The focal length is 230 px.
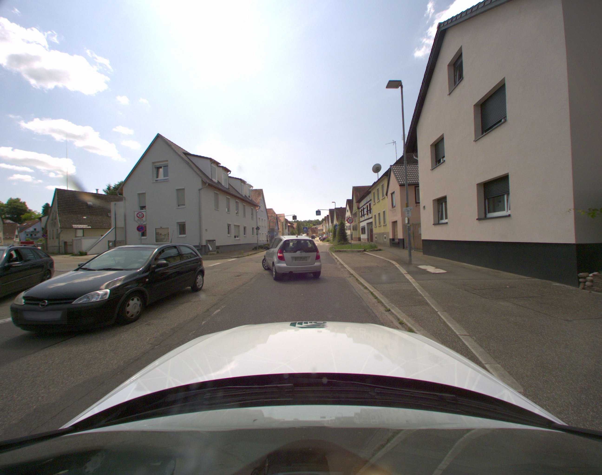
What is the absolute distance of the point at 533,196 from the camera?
5.90 meters

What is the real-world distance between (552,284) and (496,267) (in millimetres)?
2124

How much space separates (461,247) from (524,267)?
10.0ft

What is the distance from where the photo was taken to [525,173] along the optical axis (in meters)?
6.08

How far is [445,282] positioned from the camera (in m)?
6.14

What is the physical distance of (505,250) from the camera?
6.92 metres

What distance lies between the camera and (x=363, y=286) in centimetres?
695

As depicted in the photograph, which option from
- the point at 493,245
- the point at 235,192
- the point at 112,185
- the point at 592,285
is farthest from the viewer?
the point at 112,185

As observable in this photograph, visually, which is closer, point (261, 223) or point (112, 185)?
point (261, 223)

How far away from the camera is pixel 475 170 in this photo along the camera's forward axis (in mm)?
8155

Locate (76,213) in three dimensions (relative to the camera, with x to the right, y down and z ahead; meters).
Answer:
(-33.84, -3.37, 33.37)

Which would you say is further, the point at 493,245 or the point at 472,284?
the point at 493,245

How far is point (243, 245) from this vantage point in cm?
2993

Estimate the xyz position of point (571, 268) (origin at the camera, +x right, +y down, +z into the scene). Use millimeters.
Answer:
(5914, 718, 4996)

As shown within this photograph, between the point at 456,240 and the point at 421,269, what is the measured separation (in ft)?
8.37

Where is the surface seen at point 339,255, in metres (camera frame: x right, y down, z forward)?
(2.74, 1.46, 17.77)

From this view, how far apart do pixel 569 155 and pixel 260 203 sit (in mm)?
37215

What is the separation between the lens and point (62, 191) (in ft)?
111

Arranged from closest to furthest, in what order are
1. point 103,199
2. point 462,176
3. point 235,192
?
point 462,176 < point 235,192 < point 103,199

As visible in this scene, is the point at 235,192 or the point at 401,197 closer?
the point at 401,197

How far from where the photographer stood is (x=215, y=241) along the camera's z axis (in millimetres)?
21719

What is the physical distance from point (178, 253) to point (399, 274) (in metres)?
7.28

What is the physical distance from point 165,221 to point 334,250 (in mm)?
15929
